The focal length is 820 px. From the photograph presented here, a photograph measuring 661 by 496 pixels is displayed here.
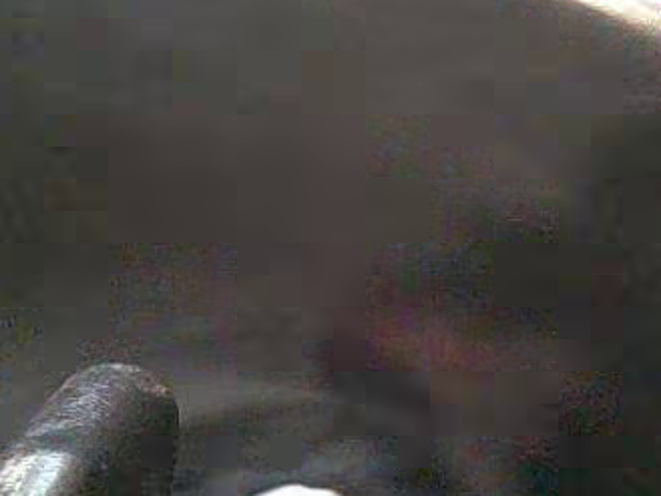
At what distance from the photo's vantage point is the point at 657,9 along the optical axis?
122mm

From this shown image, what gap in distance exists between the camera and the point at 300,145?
0.522 feet

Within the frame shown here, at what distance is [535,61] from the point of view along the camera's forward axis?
133mm

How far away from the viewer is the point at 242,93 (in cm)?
15.4

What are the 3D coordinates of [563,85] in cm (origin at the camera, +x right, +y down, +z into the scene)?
(3.8, -2.6, 13.3)

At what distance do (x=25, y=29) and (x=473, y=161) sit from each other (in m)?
0.084

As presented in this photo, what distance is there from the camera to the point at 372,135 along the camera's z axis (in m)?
0.152

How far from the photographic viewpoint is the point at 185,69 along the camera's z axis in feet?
0.504

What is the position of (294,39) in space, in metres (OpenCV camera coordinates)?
(-0.006, -0.035, 0.145)

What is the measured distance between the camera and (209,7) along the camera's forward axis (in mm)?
144

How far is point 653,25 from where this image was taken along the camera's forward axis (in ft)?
0.396

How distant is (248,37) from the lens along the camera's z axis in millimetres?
146

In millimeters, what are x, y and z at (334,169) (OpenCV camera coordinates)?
(1, -15, 160)
